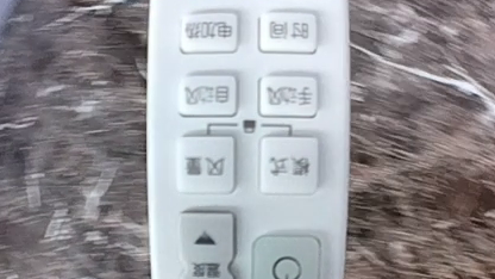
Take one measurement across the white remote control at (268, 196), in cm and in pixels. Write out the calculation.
Real size ≈ 3.4 cm
Endpoints: (149, 196), (346, 196)
Size in pixels = 346 - 149 = 197 px
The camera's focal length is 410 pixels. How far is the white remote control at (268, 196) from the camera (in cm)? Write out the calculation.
Distance = focal length * real size / size in pixels = 410 * 3.4 / 197 = 7.1 cm
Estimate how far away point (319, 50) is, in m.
0.064
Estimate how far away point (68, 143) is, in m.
0.468
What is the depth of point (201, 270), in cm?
7.0
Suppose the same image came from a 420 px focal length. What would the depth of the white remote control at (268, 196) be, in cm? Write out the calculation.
Distance = focal length * real size / size in pixels = 420 * 3.4 / 197 = 7.2 cm
